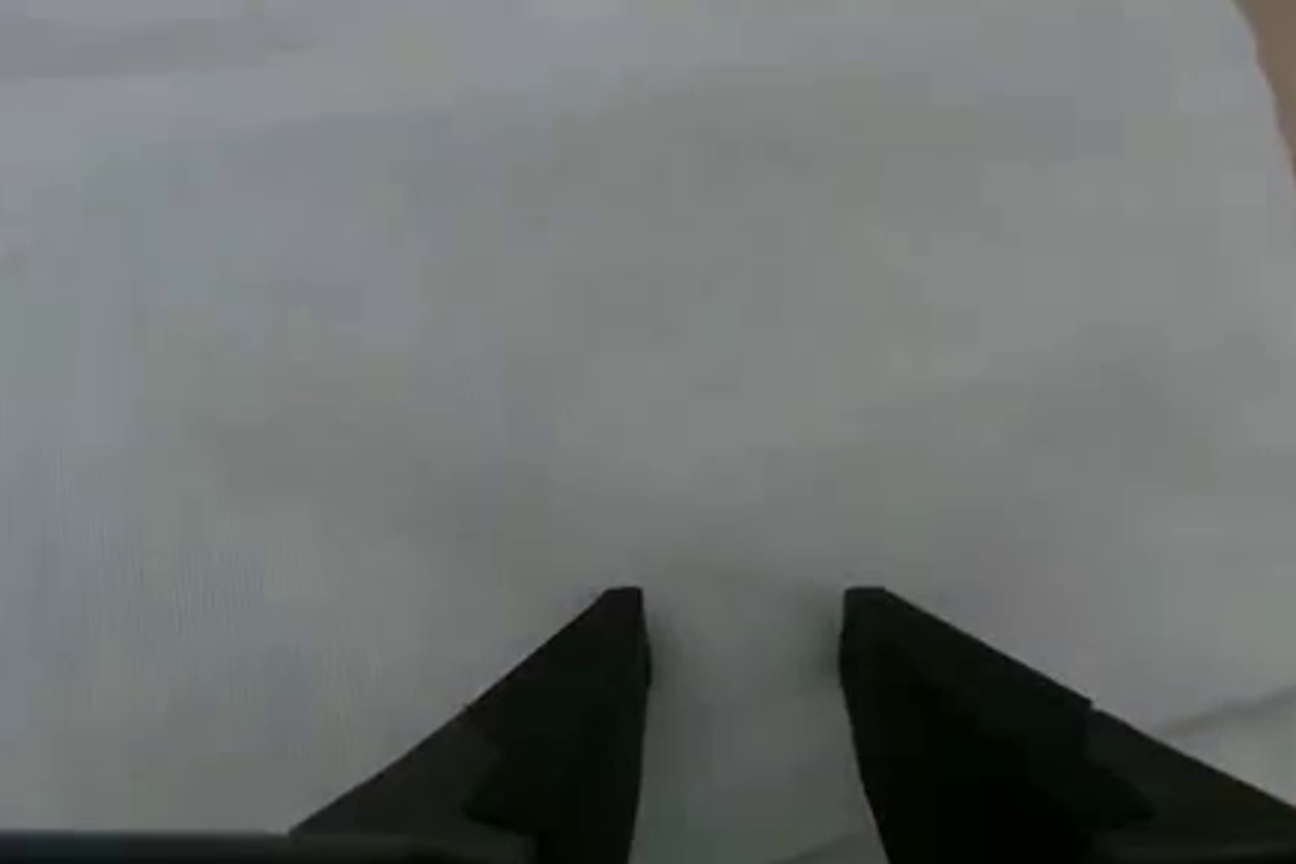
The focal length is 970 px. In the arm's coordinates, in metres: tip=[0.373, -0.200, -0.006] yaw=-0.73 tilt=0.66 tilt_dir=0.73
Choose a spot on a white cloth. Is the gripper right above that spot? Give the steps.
White cloth: at (266, 344)
Spot straight below the gripper: (743, 637)
Offset right in the picture ≈ -0.057 m
Offset up in the picture ≈ 0.035 m
Picture right, in the arm's axes = (cos(yaw), sin(yaw)) = (cos(-0.73), sin(-0.73)) = (0.745, -0.667)
Picture up, in the arm's axes = (-sin(yaw), cos(yaw)) = (0.667, 0.745)
Move = offset right · picture right + offset up · picture up = -0.057 · (0.745, -0.667) + 0.035 · (0.667, 0.745) = (-0.019, 0.064) m
Goal = tip + move = (0.373, -0.200) + (-0.019, 0.064) = (0.354, -0.136) m
Distance to move = √((-0.019)² + 0.064²) = 0.067 m
Lined up (within 0.02 m)? 0.067 ≥ 0.02, so no
